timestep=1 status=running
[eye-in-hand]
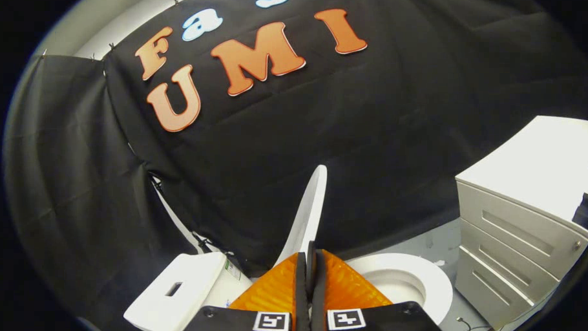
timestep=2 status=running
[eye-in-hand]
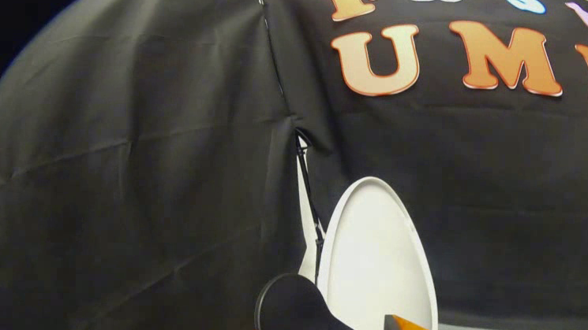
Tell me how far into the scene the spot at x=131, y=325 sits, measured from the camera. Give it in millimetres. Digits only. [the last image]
437
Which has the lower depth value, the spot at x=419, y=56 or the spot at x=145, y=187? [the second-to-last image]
spot at x=419, y=56
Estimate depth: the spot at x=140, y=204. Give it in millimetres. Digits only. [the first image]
970
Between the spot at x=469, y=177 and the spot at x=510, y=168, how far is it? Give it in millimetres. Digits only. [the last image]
171
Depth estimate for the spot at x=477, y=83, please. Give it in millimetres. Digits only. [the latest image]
716
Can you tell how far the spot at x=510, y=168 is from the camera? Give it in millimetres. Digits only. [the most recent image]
692
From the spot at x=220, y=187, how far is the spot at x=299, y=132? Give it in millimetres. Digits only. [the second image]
539
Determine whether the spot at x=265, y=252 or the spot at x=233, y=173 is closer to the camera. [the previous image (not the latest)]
spot at x=233, y=173
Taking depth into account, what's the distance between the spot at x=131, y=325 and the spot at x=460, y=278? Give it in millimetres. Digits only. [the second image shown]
1252
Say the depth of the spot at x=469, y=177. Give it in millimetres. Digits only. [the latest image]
797
